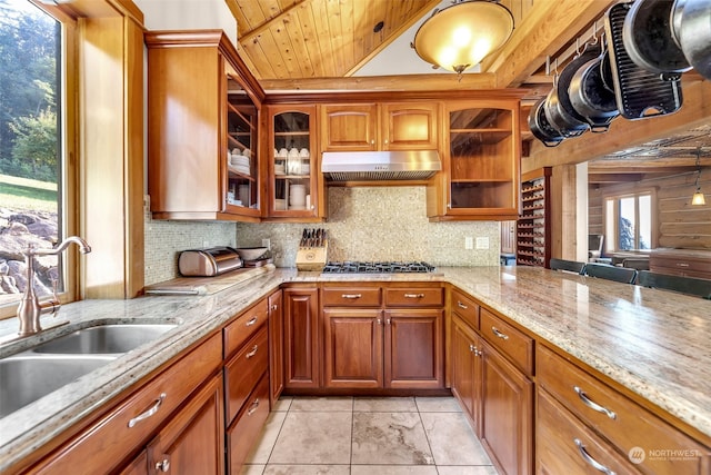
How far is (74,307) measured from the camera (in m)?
1.38

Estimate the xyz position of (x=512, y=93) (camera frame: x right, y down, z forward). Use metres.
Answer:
(1.25, -1.14, 2.41)

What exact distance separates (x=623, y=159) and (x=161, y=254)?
24.1 ft

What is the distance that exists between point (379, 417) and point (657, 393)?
1.72m

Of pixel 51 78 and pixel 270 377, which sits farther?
pixel 270 377

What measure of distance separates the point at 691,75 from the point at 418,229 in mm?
2617

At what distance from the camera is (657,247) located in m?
7.02

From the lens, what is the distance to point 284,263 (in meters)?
2.84

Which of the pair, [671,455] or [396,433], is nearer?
[671,455]

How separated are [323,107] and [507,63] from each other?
1560 mm

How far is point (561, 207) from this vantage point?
4594mm

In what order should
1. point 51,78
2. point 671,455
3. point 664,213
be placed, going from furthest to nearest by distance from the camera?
point 664,213 > point 51,78 > point 671,455

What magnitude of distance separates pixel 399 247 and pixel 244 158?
1.50 m

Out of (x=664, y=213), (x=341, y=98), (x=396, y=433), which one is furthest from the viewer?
(x=664, y=213)

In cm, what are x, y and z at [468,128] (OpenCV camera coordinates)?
(93, -90, 251)

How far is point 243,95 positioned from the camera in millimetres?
2143

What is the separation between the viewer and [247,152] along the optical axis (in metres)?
2.27

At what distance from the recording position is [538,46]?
6.97 ft

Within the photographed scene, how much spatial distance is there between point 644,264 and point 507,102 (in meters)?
6.59

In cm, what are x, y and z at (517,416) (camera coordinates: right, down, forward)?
(66, 73, 125)

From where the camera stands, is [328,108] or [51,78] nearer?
[51,78]

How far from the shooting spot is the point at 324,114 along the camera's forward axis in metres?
2.47

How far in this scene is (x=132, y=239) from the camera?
160 cm
